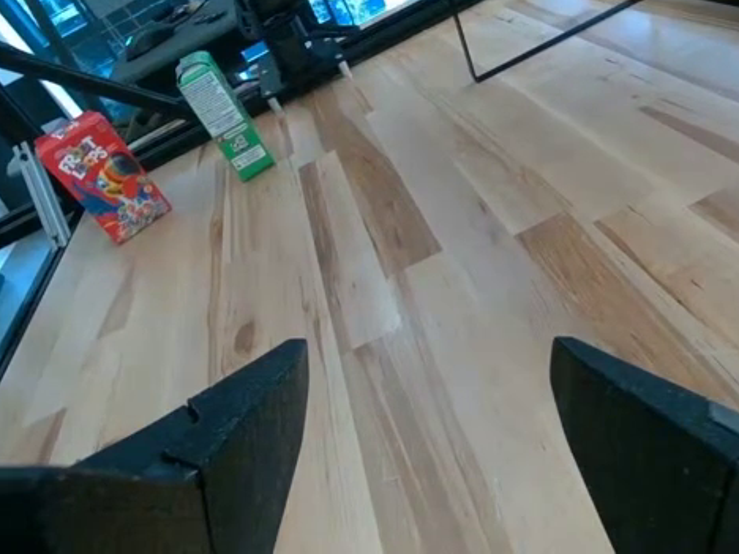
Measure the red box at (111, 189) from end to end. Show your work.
Actual span: about 12.6 cm
Opposite edges: (64, 126), (139, 227)
Span in pixels = sqrt((139 - 64)^2 + (227 - 126)^2) = 126 px
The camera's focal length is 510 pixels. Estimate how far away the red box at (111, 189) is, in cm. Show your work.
Distance = focal length * actual span / span in pixels = 510 * 12.6 / 126 = 51.0 cm
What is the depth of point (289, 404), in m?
0.09
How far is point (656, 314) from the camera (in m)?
0.25
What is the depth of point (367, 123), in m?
0.56
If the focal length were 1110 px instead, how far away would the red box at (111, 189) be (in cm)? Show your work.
Distance = focal length * actual span / span in pixels = 1110 * 12.6 / 126 = 111.0 cm
